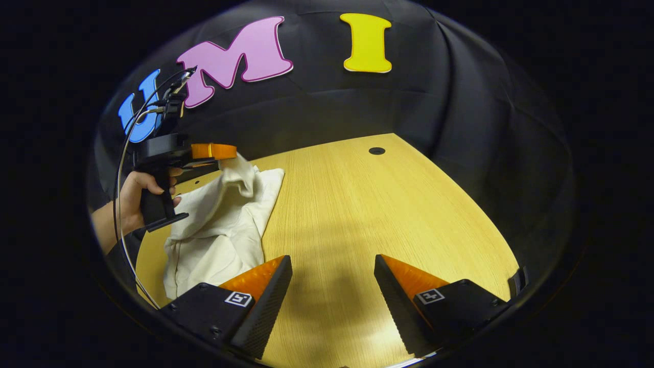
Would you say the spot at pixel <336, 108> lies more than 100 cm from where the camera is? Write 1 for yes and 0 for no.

0

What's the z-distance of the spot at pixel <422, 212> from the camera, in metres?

0.283 m

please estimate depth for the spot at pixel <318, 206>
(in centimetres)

35.4 cm

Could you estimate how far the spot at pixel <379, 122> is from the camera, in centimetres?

56.3 cm

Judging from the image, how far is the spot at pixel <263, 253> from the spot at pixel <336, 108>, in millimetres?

519 mm

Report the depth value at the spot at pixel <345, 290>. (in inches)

7.8 in

